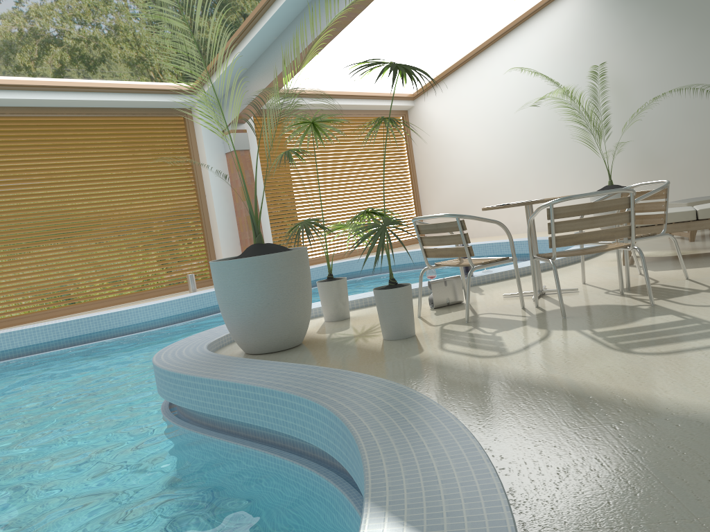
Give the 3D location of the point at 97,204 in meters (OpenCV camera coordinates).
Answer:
(-3.97, -0.96, 9.47)

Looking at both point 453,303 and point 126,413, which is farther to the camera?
point 453,303

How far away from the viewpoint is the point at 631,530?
1390 mm

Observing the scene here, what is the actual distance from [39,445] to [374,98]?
10.5 metres

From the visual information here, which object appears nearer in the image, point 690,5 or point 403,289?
point 403,289

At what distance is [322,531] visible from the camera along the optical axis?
6.93 ft

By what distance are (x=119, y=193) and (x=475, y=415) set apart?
342 inches

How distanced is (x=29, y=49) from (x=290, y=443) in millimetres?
17462

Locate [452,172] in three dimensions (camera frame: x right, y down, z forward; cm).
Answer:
(209, -200, 1319)

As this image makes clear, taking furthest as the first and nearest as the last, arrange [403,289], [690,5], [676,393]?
[690,5]
[403,289]
[676,393]

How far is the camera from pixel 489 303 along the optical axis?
469 cm

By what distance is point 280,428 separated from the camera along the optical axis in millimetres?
2800

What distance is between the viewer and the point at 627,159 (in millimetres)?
10429

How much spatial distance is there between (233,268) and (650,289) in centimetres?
257

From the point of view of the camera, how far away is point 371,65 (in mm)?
3456

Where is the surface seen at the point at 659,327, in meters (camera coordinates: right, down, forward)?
(1.58, 0.32, 3.18)

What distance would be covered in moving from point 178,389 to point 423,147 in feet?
36.1

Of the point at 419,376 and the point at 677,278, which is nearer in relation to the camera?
the point at 419,376

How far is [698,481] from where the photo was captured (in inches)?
61.7

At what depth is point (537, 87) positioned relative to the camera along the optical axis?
450 inches

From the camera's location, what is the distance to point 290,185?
39.1 feet

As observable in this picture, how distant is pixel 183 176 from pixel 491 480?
973cm

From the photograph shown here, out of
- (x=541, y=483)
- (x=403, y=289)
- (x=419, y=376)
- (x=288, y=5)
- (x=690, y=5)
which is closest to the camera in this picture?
(x=541, y=483)
